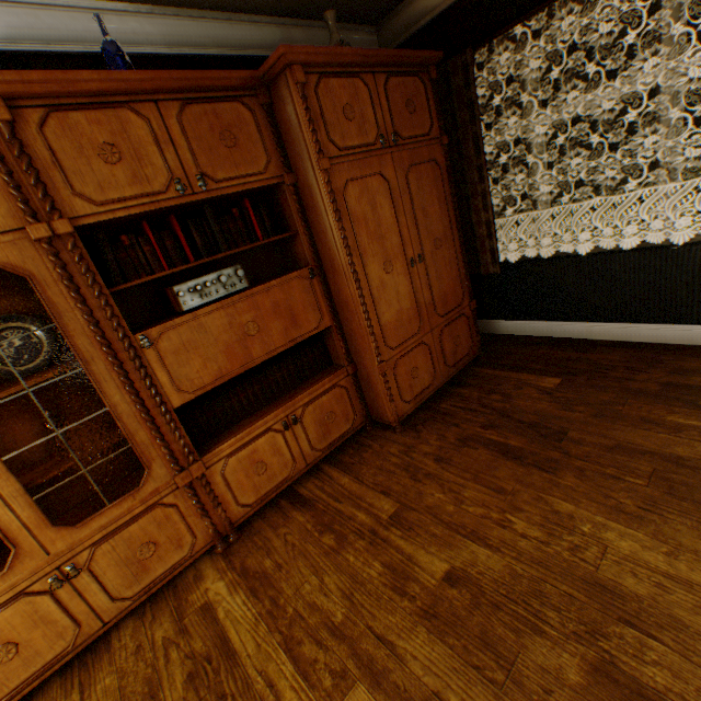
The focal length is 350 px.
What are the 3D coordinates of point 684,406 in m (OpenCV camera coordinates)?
(2.09, 0.35, 2.20)

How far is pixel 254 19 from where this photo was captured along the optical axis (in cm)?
261

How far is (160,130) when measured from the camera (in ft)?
5.99

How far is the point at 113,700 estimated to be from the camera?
160cm

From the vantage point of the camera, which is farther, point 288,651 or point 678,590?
point 288,651

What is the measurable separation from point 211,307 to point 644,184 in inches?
675

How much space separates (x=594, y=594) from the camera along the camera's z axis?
1.44 metres

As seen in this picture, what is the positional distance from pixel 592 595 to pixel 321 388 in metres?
1.85

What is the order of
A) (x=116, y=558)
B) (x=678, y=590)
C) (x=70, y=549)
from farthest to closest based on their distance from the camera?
(x=116, y=558) → (x=70, y=549) → (x=678, y=590)

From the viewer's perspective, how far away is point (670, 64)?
2281 mm

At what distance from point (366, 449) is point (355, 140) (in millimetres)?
2200

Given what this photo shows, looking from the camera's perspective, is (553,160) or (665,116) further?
(553,160)

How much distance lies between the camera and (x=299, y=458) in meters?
2.57

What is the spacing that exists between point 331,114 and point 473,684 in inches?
114

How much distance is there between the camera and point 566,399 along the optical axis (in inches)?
102

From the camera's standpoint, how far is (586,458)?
6.75 feet

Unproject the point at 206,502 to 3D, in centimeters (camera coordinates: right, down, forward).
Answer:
(-89, 93, 216)

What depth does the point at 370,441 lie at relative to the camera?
111 inches

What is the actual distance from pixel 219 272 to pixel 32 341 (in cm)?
100

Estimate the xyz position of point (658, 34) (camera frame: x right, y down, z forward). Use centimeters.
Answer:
(201, -206, 228)

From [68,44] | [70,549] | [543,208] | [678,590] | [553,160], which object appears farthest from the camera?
[553,160]

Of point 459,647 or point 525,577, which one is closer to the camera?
point 459,647

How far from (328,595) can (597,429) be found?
74.6 inches
